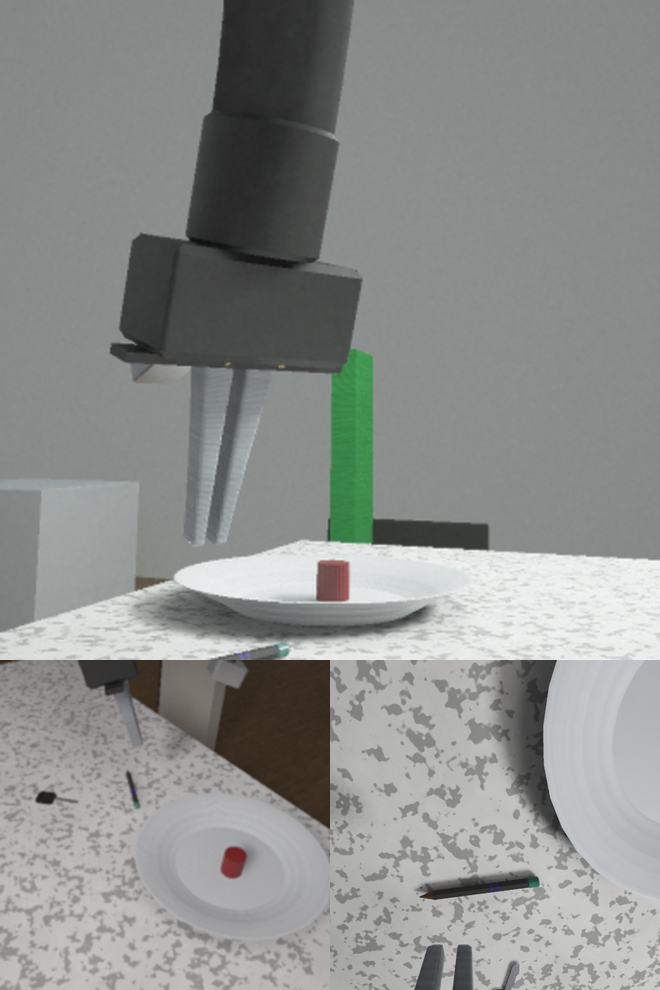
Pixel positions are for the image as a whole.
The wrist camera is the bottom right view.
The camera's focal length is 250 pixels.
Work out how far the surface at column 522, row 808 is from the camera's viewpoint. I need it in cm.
17.4 centimetres or so.
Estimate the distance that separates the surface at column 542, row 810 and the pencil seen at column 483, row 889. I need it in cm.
About 7.2 centimetres.
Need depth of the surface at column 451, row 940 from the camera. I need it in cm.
20.6 centimetres from the camera.
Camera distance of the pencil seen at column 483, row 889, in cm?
18.4 centimetres from the camera.
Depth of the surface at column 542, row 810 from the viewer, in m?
It's roughly 0.175 metres from the lens.
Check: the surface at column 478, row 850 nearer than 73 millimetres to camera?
No.
